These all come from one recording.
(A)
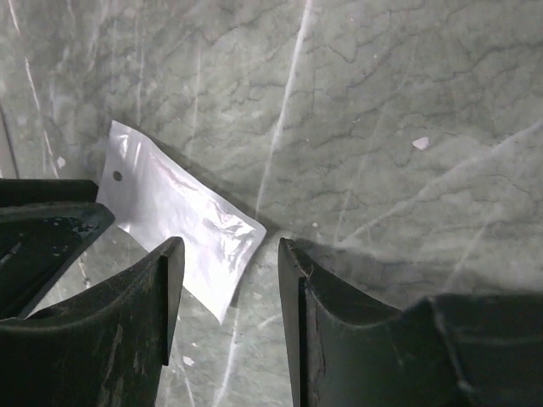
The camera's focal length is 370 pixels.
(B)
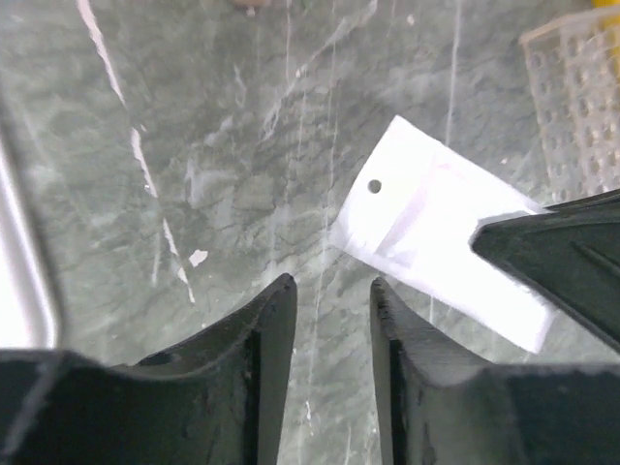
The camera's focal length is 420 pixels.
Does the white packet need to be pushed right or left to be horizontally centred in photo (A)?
right
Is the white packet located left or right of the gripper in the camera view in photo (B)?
right
